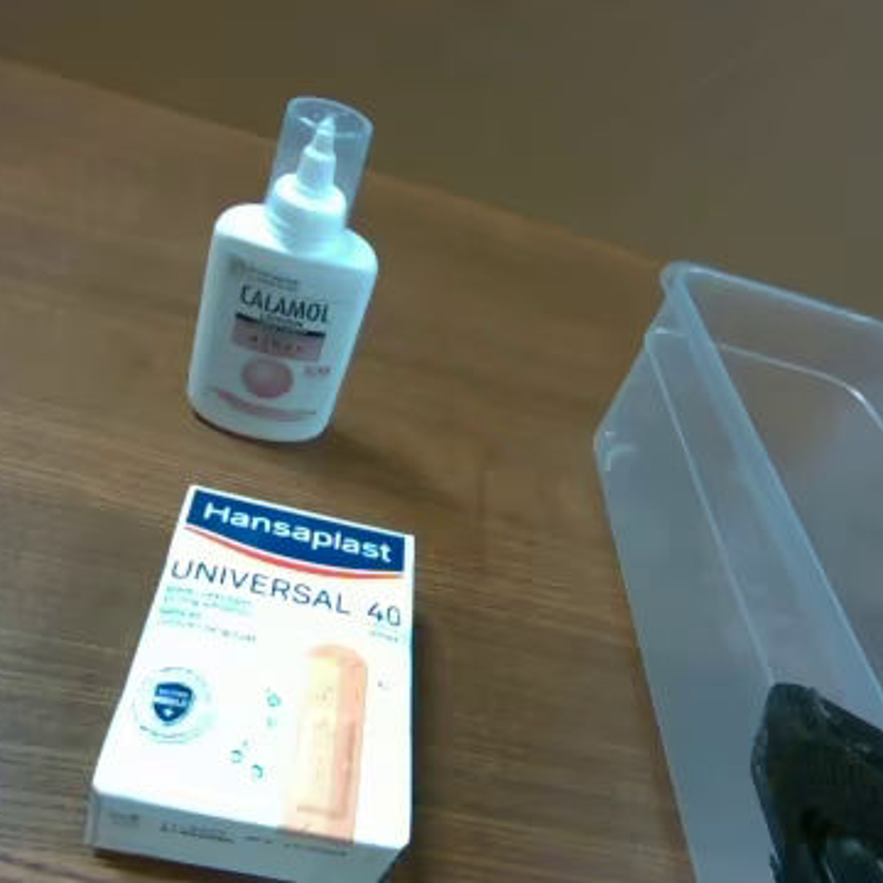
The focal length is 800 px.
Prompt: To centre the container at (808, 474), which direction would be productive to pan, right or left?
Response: Right

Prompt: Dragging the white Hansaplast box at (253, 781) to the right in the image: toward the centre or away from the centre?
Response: Toward the centre

